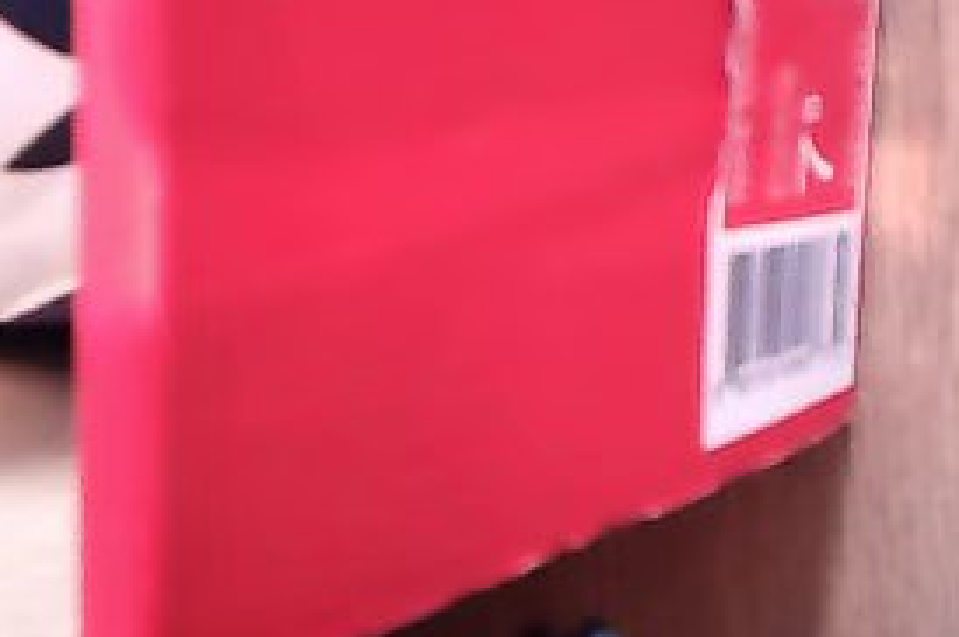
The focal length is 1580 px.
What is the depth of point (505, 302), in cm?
10.5
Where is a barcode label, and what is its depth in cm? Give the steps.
Pixel: (782, 281)
Endpoints: (777, 421), (786, 222)
Apparent span = √((786 − 777)² + (421 − 222)²) = 199 px
Real span ≈ 1.9 cm
Distance = focal length × real span / apparent span = 1580 × 1.9 / 199 = 15.1 cm
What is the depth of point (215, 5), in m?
0.08
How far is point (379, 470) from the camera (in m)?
0.10
